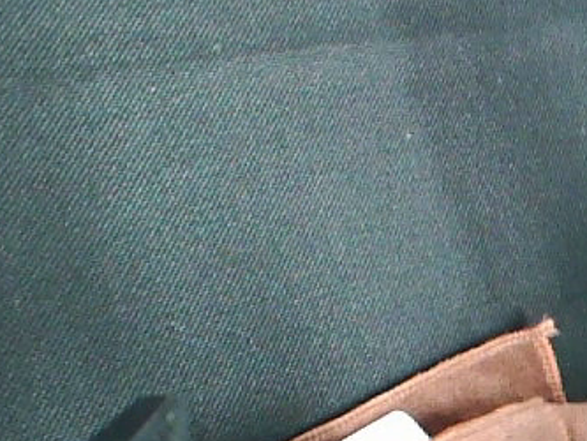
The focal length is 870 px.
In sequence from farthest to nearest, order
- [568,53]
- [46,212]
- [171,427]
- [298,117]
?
[568,53] → [298,117] → [46,212] → [171,427]

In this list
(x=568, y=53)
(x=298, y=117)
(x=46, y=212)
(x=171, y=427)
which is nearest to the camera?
(x=171, y=427)

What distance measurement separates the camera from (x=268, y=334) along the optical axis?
0.312m

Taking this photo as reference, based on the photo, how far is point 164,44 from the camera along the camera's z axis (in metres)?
0.328

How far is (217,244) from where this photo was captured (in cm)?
31.4

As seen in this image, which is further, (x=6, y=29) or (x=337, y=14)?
(x=337, y=14)

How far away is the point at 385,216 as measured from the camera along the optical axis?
34.4 cm

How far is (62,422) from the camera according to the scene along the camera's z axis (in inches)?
11.00

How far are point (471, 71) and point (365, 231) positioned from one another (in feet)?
0.318

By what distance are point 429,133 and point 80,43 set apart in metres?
0.141

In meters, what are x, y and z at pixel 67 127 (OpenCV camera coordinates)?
(-0.075, -0.031, 0.306)

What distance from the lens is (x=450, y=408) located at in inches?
12.85

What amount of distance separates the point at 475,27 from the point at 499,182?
74mm

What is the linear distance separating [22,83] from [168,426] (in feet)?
0.722

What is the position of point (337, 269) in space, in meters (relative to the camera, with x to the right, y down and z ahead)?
(0.017, 0.018, 0.330)

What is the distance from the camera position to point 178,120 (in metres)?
0.322

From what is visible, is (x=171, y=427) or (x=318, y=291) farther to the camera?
(x=318, y=291)

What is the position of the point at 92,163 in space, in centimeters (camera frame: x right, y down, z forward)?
(-6.7, -1.9, 30.6)

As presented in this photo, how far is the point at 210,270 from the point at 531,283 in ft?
0.460

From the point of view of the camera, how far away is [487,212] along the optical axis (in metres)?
0.364

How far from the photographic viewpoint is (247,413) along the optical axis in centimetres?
30.0

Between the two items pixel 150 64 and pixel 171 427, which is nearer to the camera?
pixel 171 427
